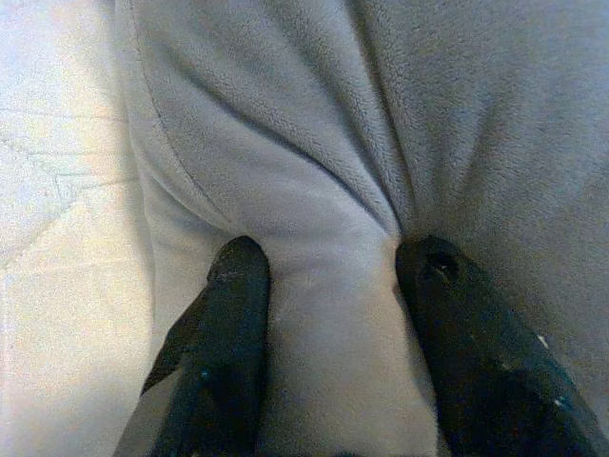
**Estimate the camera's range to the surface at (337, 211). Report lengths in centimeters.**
8.5 cm

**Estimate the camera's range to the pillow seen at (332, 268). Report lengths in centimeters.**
8.0 cm

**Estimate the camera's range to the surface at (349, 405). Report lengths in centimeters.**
6.6 cm

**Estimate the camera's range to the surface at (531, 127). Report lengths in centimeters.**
7.5 cm

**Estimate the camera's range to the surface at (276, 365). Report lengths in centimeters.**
7.3 cm

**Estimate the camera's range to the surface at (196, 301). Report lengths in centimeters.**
7.1 cm

